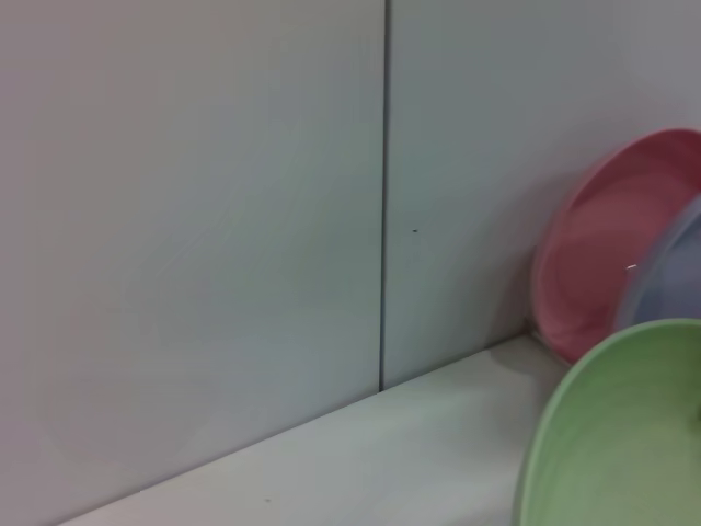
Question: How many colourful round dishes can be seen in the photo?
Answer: Three colourful round dishes can be seen.

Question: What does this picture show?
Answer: Pink, blue and green rounded dishes sit at the right side of a white surface, in front of plain pale panels with a dark vertical seam.

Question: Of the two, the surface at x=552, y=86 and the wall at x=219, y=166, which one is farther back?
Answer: surface at x=552, y=86

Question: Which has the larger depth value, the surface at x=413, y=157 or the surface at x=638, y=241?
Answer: surface at x=638, y=241

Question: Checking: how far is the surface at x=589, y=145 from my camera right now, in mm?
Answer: 525

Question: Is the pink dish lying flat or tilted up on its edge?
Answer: Tilted up on its edge

